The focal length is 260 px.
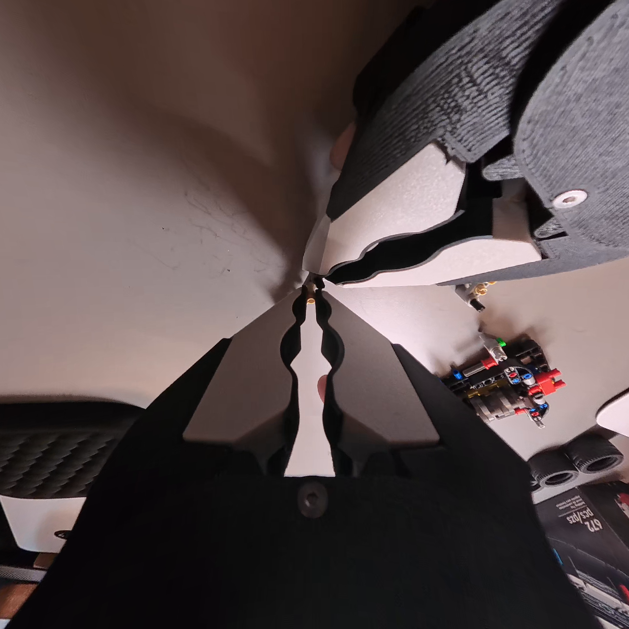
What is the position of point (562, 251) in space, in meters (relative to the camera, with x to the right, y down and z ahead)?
(0.079, -0.020, 0.085)

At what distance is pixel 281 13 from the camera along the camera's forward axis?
10.2 cm

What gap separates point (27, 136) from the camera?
4.66 inches

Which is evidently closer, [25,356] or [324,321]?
[324,321]

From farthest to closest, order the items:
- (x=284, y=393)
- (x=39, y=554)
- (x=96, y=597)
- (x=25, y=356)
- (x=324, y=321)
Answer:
(x=39, y=554)
(x=25, y=356)
(x=324, y=321)
(x=284, y=393)
(x=96, y=597)

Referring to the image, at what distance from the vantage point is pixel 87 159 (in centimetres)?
12.5

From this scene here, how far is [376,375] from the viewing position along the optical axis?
0.266ft

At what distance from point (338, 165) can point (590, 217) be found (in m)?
0.082

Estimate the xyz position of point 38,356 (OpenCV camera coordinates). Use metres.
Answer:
(-0.196, 0.030, 0.188)

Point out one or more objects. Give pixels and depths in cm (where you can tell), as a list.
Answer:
- dark box [595, 551]: 33.2 cm
- small tan pin [310, 296]

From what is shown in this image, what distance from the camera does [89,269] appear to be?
154 mm

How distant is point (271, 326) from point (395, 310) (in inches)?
4.34

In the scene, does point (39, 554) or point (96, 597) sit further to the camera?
point (39, 554)

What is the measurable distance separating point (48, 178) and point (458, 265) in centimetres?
19.2

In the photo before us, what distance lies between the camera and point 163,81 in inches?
4.37

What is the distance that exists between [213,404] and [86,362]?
0.185 metres

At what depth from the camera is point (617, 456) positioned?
27.8 cm

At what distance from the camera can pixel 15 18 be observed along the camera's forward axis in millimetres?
99
